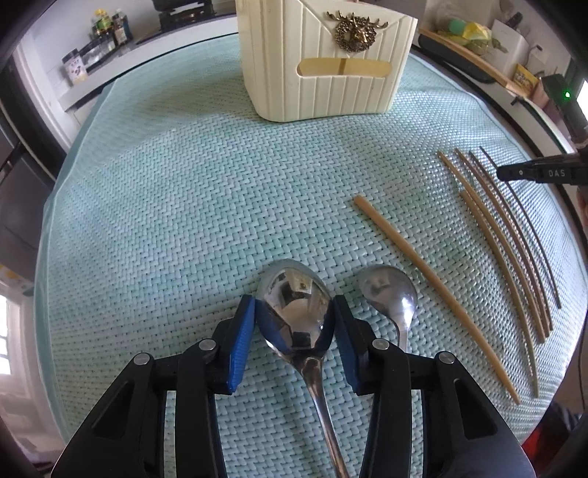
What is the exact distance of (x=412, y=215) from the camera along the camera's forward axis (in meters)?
0.157

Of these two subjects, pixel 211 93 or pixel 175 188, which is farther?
pixel 211 93

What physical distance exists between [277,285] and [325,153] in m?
0.122

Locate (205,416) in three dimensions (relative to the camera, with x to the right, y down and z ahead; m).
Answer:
(-0.023, 0.046, 0.044)

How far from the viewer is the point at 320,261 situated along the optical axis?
142mm

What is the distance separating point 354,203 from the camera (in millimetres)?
162

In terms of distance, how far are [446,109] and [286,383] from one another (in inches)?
15.65

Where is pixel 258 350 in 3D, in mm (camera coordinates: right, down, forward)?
(-19, 61, 119)

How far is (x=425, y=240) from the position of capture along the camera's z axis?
0.147 metres

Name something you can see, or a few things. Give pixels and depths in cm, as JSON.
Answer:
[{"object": "woven green mat", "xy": [183, 202], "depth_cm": 16.2}, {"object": "large shiny spoon", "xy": [294, 287], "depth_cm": 12.2}, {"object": "smaller spoon", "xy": [389, 294], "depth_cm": 12.0}, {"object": "cream utensil holder", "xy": [323, 62], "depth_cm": 14.6}]

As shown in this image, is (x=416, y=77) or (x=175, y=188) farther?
(x=416, y=77)

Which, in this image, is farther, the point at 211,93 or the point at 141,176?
the point at 211,93

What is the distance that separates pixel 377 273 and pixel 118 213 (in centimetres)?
21.4

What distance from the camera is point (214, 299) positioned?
132mm

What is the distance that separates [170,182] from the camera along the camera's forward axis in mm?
172

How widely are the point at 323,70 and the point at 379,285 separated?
179mm

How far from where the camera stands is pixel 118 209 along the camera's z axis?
161mm

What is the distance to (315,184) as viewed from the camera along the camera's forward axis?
0.168 metres
